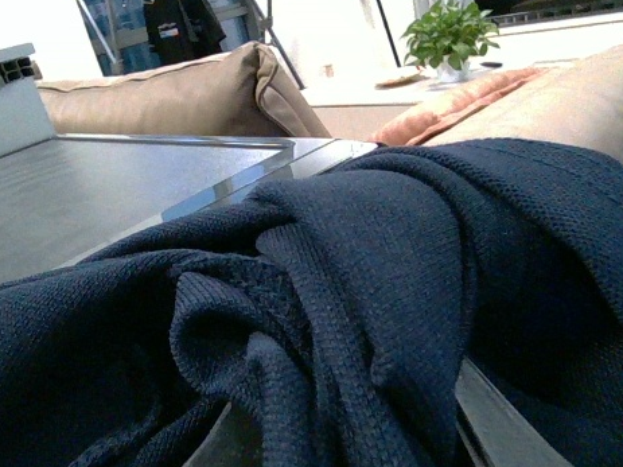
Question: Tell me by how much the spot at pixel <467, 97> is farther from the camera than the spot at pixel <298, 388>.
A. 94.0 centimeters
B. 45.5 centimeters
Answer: A

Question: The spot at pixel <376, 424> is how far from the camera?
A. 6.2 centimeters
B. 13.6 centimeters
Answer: A

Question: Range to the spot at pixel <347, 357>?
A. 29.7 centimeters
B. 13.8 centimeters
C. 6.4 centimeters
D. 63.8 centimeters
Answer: C

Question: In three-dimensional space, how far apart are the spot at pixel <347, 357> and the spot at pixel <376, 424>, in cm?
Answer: 0.8 centimeters.

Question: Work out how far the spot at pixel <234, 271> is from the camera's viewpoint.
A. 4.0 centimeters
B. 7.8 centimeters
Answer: B

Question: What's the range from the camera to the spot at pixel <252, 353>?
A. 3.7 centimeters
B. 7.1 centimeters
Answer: B

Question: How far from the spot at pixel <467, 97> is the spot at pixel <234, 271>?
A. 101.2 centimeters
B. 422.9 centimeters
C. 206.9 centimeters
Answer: A

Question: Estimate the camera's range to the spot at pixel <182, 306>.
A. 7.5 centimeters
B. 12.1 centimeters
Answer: A

